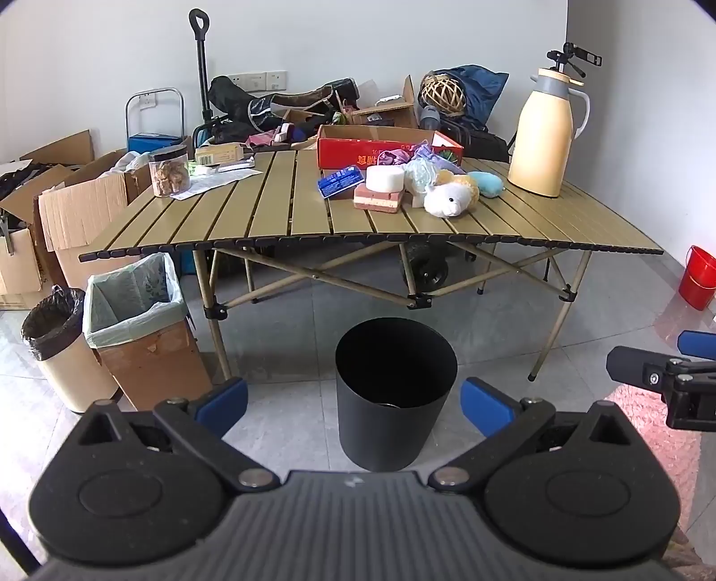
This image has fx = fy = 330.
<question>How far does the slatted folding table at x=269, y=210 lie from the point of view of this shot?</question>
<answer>Looks like 51.2cm.</answer>
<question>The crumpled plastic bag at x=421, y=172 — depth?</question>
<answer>It's about 50.0cm away.</answer>
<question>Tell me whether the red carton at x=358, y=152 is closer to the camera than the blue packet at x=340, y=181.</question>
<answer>no</answer>
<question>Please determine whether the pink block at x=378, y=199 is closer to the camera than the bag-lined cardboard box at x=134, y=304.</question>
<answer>yes</answer>
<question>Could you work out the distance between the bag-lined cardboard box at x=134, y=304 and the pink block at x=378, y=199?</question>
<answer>Just about 62.9cm.</answer>
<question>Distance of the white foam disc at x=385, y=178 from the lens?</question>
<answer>Somewhere near 48.7cm.</answer>
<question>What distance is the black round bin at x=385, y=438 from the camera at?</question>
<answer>The depth is 55.1cm.</answer>
